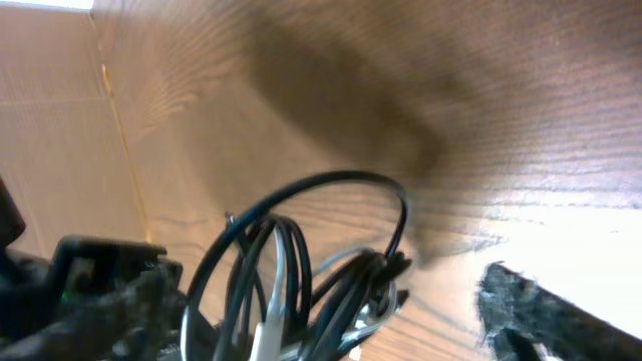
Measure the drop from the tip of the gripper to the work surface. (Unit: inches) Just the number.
5.4
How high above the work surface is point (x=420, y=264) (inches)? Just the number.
0.0
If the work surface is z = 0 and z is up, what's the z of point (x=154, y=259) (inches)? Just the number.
5.8
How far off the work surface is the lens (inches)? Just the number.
7.4
